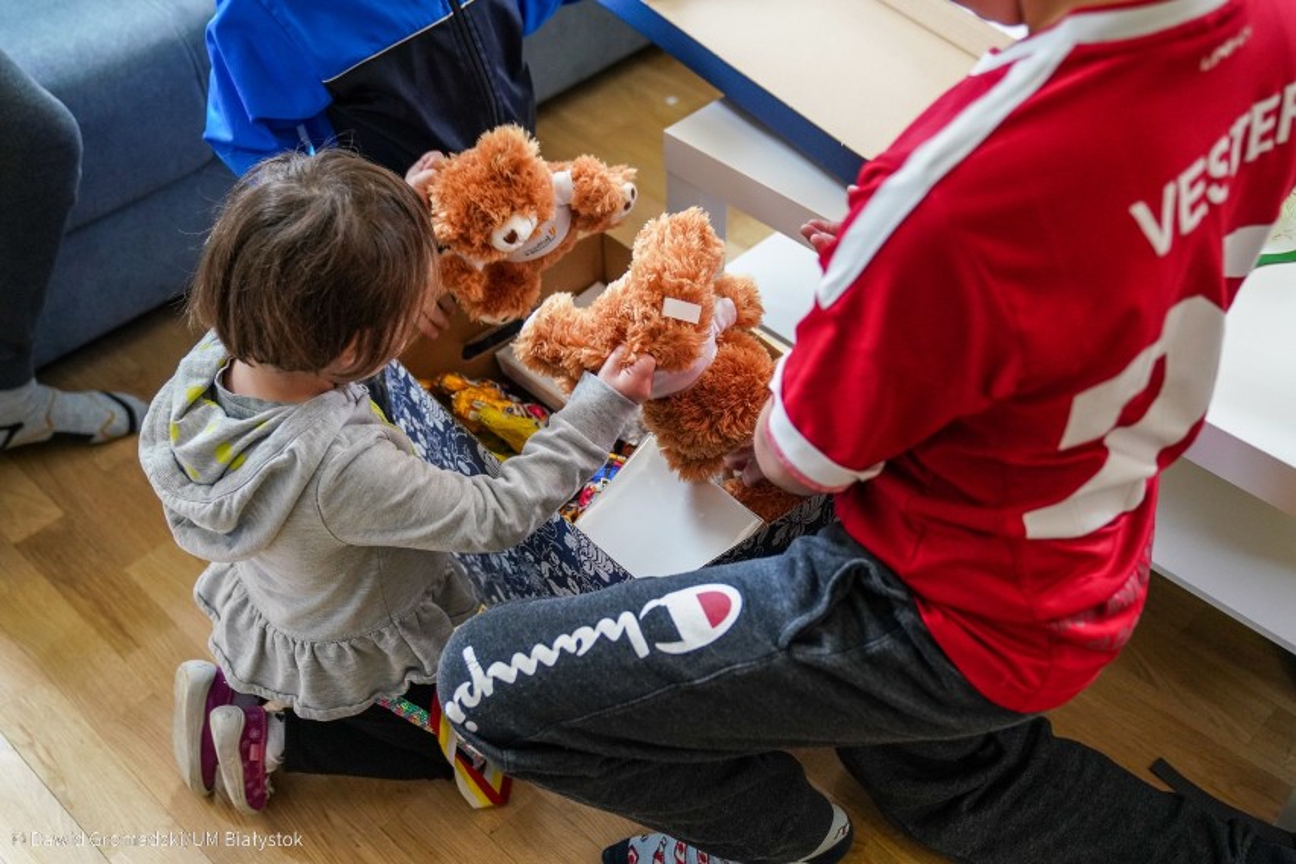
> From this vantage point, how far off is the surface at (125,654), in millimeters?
It's roughly 2114mm from the lens.
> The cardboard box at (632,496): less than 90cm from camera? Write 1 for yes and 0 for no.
0
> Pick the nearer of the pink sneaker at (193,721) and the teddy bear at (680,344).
Should be the teddy bear.
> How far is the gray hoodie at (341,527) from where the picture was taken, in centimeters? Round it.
Maybe 167cm.
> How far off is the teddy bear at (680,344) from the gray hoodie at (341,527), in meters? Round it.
0.36m
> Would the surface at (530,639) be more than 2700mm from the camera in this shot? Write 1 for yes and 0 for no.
0
